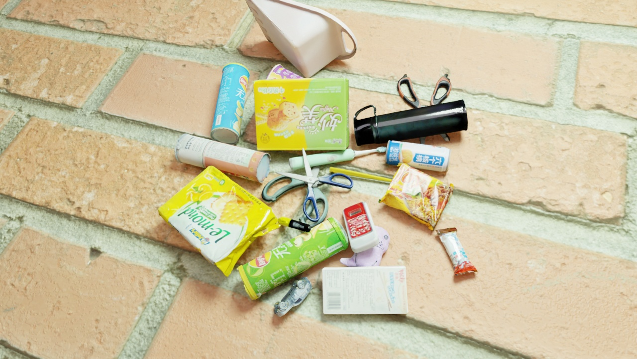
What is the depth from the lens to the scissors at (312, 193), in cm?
98.0
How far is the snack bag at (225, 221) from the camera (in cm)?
95.4
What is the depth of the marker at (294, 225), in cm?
92.6
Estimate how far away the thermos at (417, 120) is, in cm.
101.5
